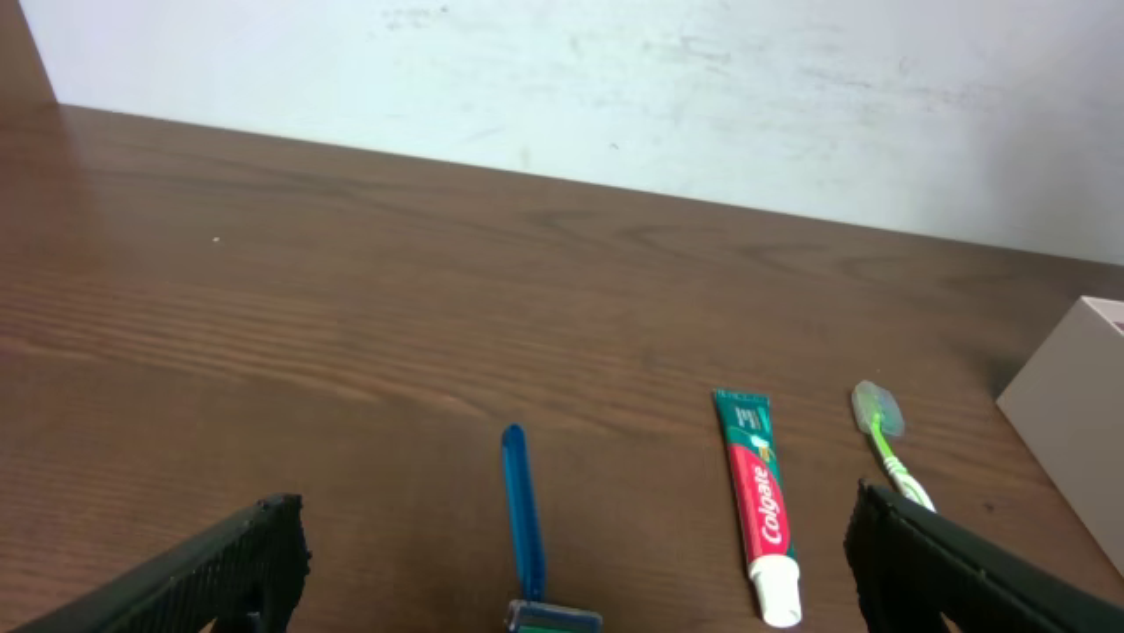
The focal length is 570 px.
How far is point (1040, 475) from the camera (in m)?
0.344
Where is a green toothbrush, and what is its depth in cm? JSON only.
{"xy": [880, 419], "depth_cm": 34.7}
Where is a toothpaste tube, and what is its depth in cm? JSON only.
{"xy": [743, 407], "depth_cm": 34.0}
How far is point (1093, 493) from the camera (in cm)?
31.3
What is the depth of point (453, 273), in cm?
43.1
